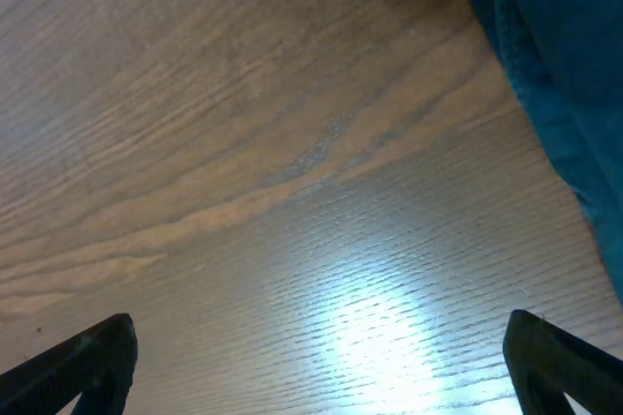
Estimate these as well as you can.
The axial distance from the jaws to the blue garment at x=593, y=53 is 4.5 in.
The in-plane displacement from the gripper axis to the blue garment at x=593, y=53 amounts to 5.0 in right and 2.5 in up.
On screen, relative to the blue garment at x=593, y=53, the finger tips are lower.
